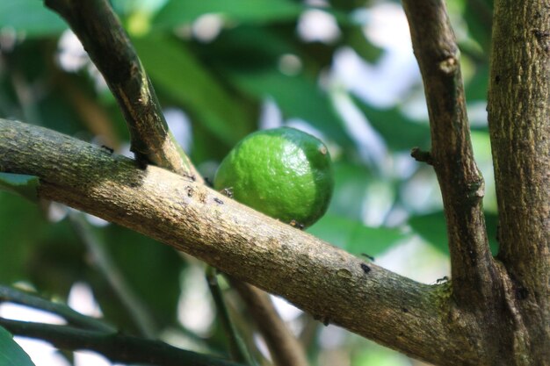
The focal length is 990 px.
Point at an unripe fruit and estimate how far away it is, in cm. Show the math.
Position in the image: (279, 175)
Edge pixels: (223, 160), (332, 189)
Apparent size = √((332 - 223)² + (189 - 160)²) = 113 px
Actual size ≈ 4.0 cm
Depth = focal length · actual size / apparent size = 990 · 4.0 / 113 = 35.0 cm
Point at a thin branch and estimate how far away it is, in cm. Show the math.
Position in the image: (113, 276)
Edge pixels: (71, 212), (153, 336)
Apparent size = √((153 - 71)² + (336 - 212)²) = 149 px
Actual size ≈ 7.4 cm
Depth = focal length · actual size / apparent size = 990 · 7.4 / 149 = 49.2 cm
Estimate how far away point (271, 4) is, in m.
0.543
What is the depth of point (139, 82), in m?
0.302
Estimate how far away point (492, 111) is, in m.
0.324
